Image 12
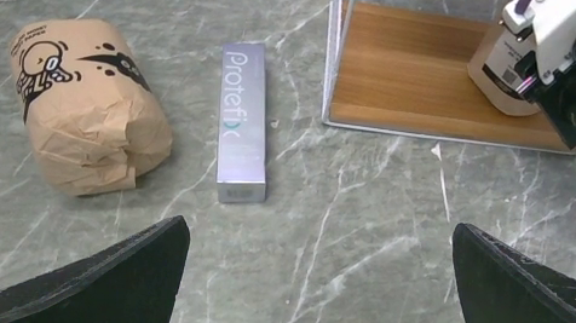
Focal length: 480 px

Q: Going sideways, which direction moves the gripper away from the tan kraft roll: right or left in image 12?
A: right
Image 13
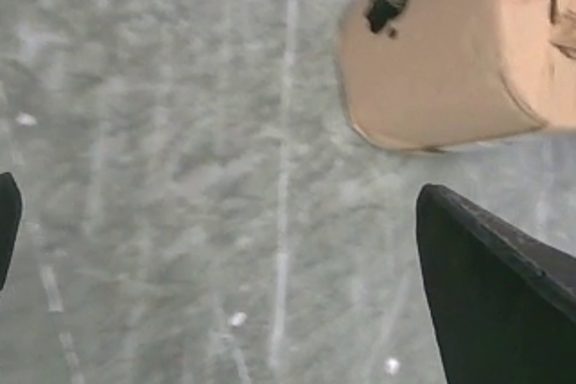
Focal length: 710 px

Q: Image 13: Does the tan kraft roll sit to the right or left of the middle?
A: right
